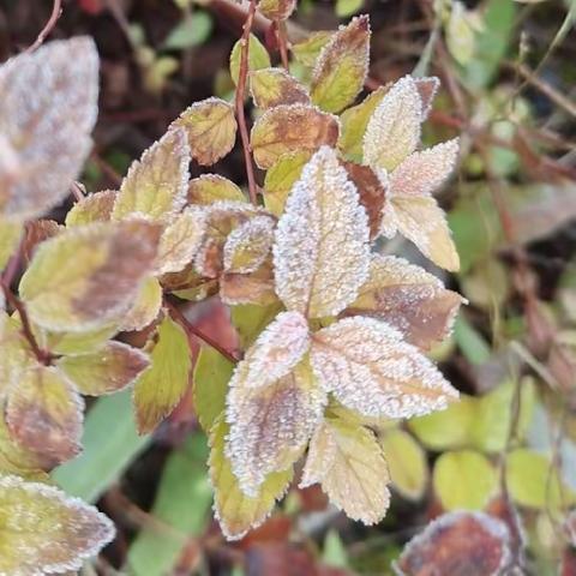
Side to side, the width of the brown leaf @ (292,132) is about 0.009m.
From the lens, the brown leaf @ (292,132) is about 0.310m away.
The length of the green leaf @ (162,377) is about 0.022m.
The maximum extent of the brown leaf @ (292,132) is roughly 0.017m.
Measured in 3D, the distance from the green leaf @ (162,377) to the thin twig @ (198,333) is 0.012m.
